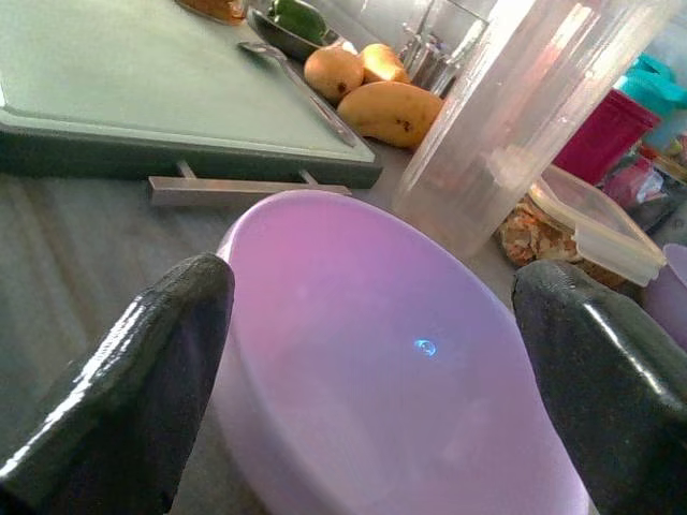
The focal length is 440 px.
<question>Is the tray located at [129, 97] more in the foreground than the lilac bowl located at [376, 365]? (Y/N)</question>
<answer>N.</answer>
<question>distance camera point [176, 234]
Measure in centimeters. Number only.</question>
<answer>21.7</answer>
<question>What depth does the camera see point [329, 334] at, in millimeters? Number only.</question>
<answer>189</answer>
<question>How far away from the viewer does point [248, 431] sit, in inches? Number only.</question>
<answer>3.9</answer>
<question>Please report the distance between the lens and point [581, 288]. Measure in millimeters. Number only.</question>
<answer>78</answer>
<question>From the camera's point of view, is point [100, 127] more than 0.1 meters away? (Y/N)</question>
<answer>Y.</answer>
